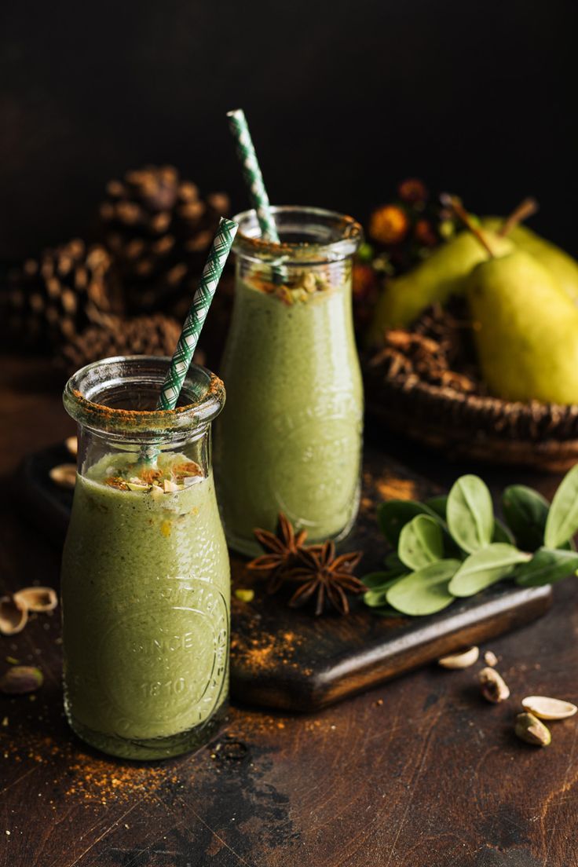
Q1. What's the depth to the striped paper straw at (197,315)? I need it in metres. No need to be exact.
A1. Around 0.54 metres

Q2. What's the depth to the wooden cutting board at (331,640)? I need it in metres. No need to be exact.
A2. Around 0.63 metres

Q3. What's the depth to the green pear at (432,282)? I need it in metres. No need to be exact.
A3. Around 0.84 metres

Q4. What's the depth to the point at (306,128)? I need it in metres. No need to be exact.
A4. Around 1.00 metres

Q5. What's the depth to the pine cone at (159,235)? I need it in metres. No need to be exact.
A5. Around 0.93 metres

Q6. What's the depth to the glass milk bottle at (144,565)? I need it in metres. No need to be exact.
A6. Around 0.55 metres

